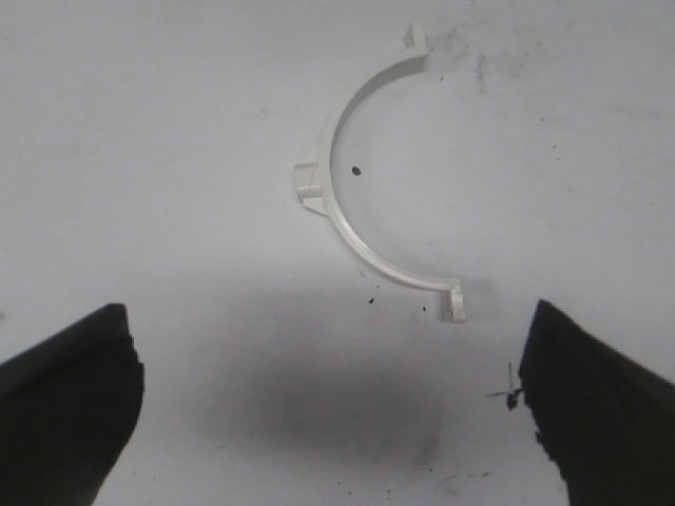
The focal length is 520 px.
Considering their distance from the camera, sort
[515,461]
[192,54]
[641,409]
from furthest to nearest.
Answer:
[192,54] → [515,461] → [641,409]

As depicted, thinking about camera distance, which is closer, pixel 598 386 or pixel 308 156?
pixel 598 386

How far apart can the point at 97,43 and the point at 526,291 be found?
0.839 ft

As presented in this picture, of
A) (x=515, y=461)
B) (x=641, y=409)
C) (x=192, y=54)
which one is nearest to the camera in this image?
(x=641, y=409)

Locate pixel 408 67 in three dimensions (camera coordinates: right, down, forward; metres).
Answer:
(0.036, -0.083, 0.265)

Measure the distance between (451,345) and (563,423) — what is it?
154 mm

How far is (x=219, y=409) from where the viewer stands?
0.249 m

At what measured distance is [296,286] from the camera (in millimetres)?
258

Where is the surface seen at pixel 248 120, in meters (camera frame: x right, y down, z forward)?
(-0.047, -0.057, 0.270)

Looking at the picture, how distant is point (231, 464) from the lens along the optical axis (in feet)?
0.804

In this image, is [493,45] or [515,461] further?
[493,45]

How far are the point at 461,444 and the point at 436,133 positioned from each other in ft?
0.505

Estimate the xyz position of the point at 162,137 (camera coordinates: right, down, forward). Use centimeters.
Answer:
(-9.0, -4.7, 26.8)

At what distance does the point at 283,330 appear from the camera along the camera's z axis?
0.834 feet

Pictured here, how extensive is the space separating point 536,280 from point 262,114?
163 millimetres

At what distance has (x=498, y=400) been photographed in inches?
9.83

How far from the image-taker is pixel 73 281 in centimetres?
25.7

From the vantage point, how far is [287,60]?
27.5 centimetres

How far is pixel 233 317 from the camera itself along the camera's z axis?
0.837ft

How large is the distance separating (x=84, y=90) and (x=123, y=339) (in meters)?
0.209

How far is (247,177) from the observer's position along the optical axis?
0.871ft

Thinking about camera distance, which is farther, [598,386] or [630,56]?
[630,56]

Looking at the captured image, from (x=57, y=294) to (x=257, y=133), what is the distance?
127 millimetres
